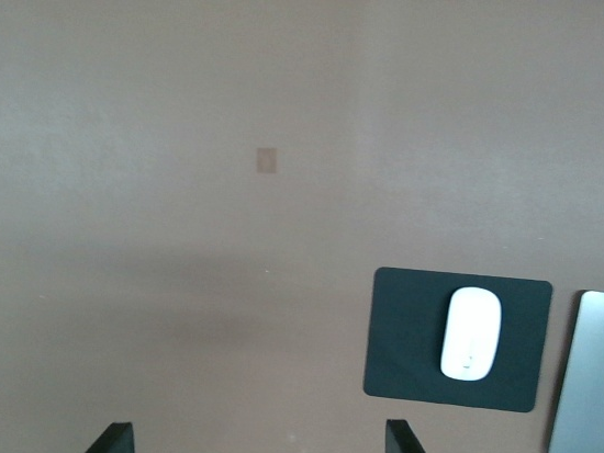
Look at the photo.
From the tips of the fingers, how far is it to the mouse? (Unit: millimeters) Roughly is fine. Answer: About 409 millimeters.
